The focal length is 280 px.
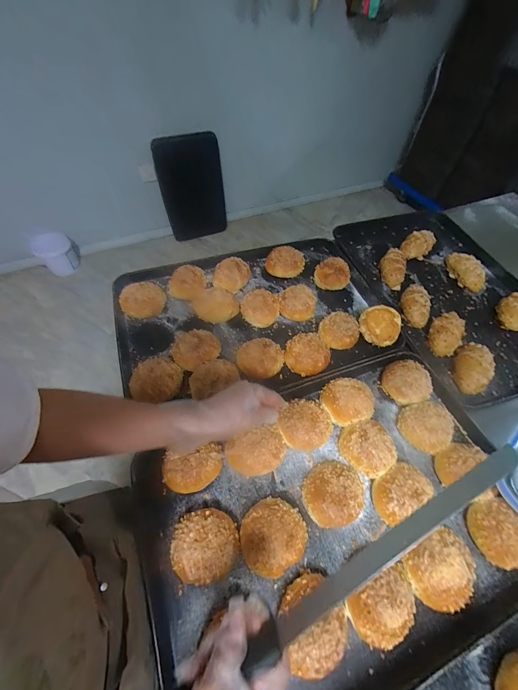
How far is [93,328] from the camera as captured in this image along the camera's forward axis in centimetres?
138.1

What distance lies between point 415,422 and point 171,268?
63.5 centimetres

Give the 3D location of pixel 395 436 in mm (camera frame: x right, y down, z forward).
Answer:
(257, 173, 522)

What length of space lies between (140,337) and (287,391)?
0.34 m

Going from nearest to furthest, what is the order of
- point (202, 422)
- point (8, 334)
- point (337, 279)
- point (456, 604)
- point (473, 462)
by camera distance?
point (202, 422) → point (456, 604) → point (473, 462) → point (337, 279) → point (8, 334)

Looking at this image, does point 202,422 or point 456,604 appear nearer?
point 202,422

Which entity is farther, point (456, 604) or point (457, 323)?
point (457, 323)

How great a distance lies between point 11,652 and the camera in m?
0.15

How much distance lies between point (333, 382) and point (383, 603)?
315mm

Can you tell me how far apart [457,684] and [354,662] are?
0.402 ft

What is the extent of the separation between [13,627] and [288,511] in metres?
0.33

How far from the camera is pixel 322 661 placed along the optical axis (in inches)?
12.70

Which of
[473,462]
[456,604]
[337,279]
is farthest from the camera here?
[337,279]

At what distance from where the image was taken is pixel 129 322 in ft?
2.01

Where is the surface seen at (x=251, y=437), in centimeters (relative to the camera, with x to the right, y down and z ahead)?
(-1.2, 15.3, 45.7)

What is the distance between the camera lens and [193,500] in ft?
1.47

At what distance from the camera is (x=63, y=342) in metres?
1.35

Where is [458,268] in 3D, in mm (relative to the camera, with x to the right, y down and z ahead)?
(549, -209, 763)

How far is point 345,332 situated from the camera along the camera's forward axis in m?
0.60

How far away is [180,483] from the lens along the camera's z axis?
0.42m

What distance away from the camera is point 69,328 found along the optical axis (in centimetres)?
139.5

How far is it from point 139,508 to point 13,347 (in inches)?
53.22

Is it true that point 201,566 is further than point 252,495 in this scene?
No
